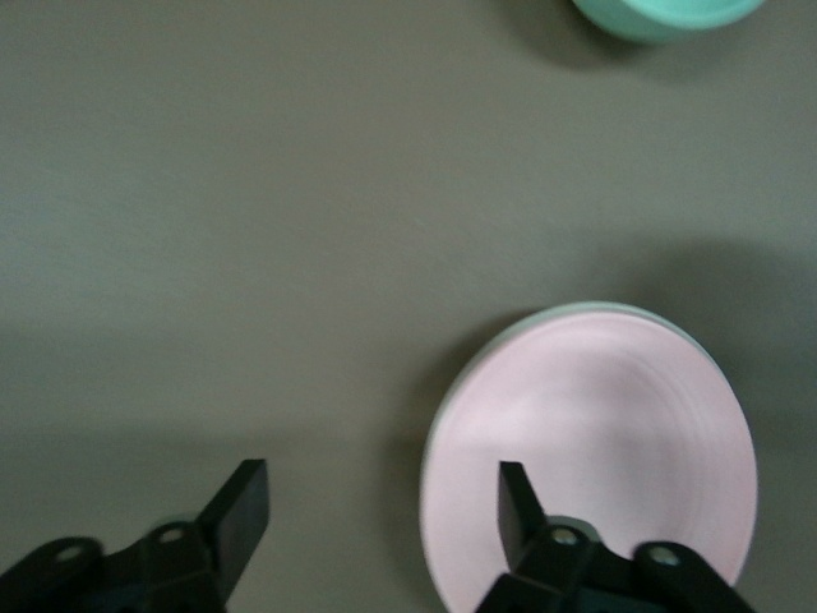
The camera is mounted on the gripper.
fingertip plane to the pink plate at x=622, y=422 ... 11 cm.
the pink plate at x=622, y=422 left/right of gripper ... Right.
